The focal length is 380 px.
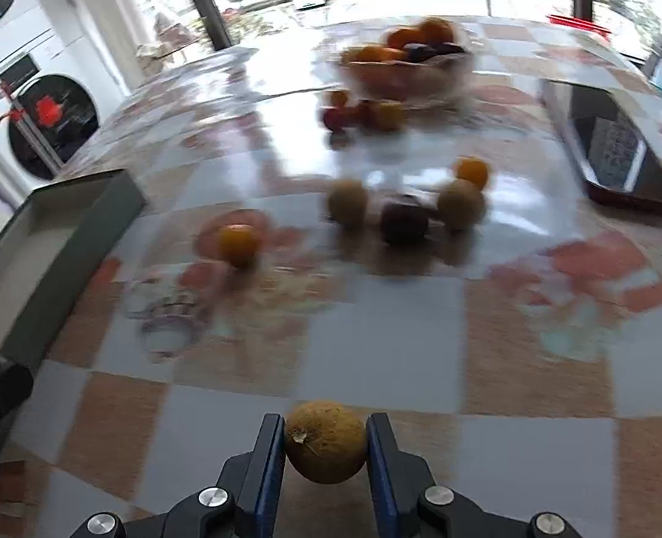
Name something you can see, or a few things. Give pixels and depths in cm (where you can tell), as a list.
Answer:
- phone (613, 150): 19.2 cm
- tan fruit (324, 441): 9.5 cm
- full glass bowl (405, 66)

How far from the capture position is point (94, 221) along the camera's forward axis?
0.761 ft

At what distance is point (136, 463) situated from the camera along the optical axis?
5.47 inches

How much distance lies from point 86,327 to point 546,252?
27.1 cm

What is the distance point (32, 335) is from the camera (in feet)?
0.615

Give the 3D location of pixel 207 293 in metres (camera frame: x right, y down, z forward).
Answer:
(-0.066, 0.012, 0.195)

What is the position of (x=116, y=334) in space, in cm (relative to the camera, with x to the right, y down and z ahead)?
(-12.7, 3.5, 19.4)

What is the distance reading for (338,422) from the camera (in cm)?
10.0

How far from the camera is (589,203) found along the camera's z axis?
0.178 metres

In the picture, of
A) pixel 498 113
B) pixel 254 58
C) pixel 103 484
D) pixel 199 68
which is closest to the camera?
pixel 103 484

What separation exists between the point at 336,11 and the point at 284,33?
2665mm

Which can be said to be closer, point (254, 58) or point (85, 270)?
point (85, 270)

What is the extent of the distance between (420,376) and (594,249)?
0.379 feet

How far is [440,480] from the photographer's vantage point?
0.112 metres

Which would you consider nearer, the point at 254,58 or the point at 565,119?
the point at 565,119

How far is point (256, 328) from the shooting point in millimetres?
172

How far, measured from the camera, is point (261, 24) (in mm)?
2526
